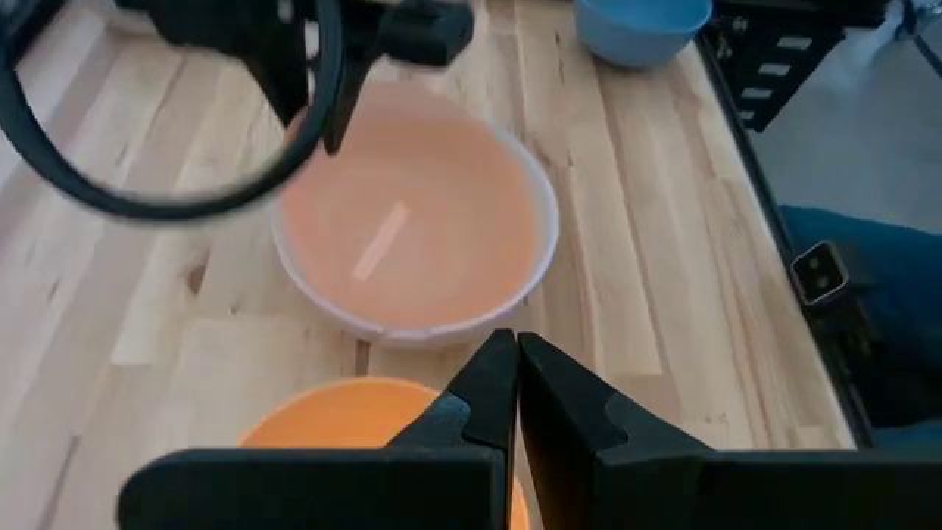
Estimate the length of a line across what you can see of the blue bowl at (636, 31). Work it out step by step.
Real span ≈ 12.3 cm
Edges: (577, 33), (695, 33)
Apparent span = 695 - 577 = 118 px
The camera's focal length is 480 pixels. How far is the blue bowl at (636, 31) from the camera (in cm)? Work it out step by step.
Distance = focal length * real span / apparent span = 480 * 12.3 / 118 = 50.0 cm
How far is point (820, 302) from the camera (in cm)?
39.0
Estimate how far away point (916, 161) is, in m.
1.912
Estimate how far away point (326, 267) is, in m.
0.321
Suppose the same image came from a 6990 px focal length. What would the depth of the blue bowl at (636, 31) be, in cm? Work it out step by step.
Distance = focal length * real span / apparent span = 6990 * 12.3 / 118 = 728.6 cm
